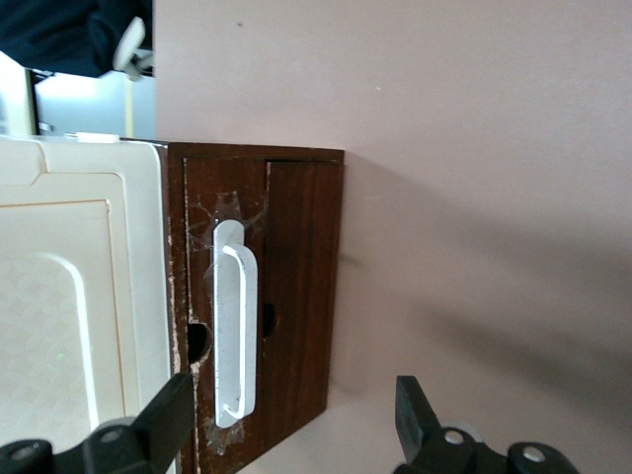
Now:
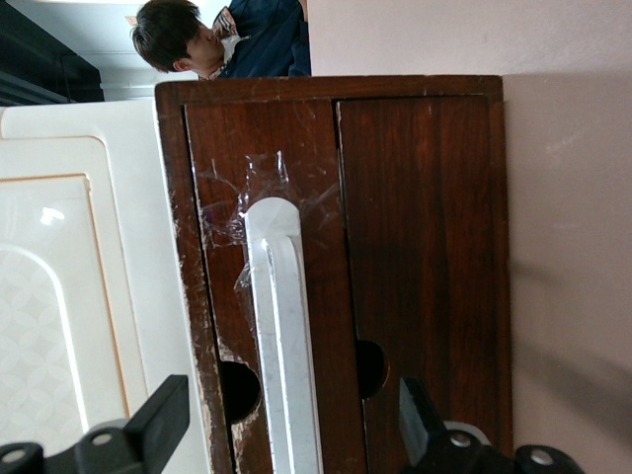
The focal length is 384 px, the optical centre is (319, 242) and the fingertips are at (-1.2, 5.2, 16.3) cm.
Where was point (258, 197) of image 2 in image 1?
[222, 219]
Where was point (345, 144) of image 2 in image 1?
[270, 187]
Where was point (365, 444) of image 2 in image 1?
[263, 365]
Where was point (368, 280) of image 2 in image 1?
[273, 268]
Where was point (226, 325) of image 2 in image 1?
[196, 300]
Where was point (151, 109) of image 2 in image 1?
[155, 155]
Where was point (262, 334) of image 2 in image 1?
[218, 304]
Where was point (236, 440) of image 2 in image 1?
[194, 373]
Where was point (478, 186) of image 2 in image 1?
[329, 213]
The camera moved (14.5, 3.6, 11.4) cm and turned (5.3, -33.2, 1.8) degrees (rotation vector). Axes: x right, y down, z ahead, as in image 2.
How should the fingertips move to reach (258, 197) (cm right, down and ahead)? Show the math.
Same point in image 1: (222, 219)
Lens distortion: small
Corrected for the turn = (222, 219) rotated by (-5.3, 33.2, -1.8) degrees = (451, 255)
Disparity in x = 451 - 258 = 193 px
Pixels from centre = 451 - 319 = 132 px
Depth = (focal length * move right - pixels from centre * move ahead) / disparity = (384 * 14.5 - 132 * 11.4) / 193 = (5568 - 1504.8) / 193 = 4063.2 / 193 = 21.1 cm
Right of the camera = (x - centre x) * depth / focal length = (258 - 319) * 21.1 / 384 = -3.4 cm
Down from the camera = (y - centre y) * depth / focal length = (197 - 242) * 21.1 / 384 = -2.5 cm
Offset = (right, down, depth) - fingertips = (-3.4, -2.5, 21.1) - (-1.2, 5.2, 16.3) = (-2.2, -7.7, 4.8) cm
Would closing now pinch that exact spot? no
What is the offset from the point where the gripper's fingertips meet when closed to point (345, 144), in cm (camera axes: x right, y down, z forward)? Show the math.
Same point in image 1: (270, 187)
Lens distortion: small
Corrected for the turn = (270, 187) rotated by (-5.3, 33.2, -1.8) degrees = (504, 218)
Disparity in x = 504 - 345 = 159 px
Pixels from centre = 504 - 319 = 185 px
Depth = (focal length * move right - pixels from centre * move ahead) / disparity = (384 * 14.5 - 185 * 11.4) / 159 = (5568 - 2109) / 159 = 3459 / 159 = 21.8 cm
Right of the camera = (x - centre x) * depth / focal length = (345 - 319) * 21.8 / 384 = 1.5 cm
Down from the camera = (y - centre y) * depth / focal length = (144 - 242) * 21.8 / 384 = -5.6 cm
Offset = (right, down, depth) - fingertips = (1.5, -5.6, 21.8) - (-1.2, 5.2, 16.3) = (2.7, -10.8, 5.5) cm
Would closing now pinch that exact spot? no
